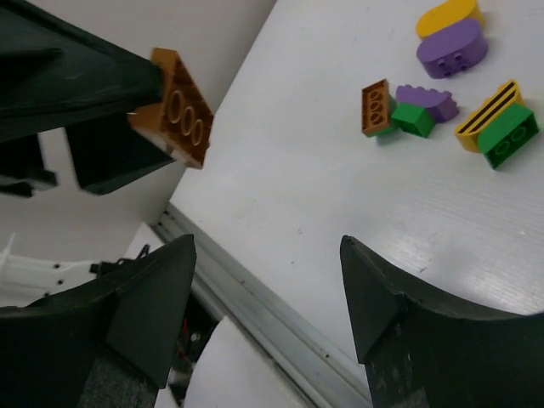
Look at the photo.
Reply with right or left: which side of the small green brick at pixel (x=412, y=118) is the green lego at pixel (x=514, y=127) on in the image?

Right

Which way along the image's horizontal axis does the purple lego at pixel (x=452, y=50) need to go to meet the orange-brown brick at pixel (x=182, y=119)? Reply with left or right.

Left

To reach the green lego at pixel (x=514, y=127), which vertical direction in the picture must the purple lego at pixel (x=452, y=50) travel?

Down

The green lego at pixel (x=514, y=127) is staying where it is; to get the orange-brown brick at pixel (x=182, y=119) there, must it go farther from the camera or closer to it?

Farther

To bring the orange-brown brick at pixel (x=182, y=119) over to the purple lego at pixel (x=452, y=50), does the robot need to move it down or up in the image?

Up

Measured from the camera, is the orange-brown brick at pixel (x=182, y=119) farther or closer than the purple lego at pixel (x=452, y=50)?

Closer

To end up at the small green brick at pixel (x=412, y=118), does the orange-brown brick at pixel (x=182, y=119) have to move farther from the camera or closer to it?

Farther

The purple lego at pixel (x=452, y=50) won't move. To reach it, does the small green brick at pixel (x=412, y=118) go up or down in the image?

Up

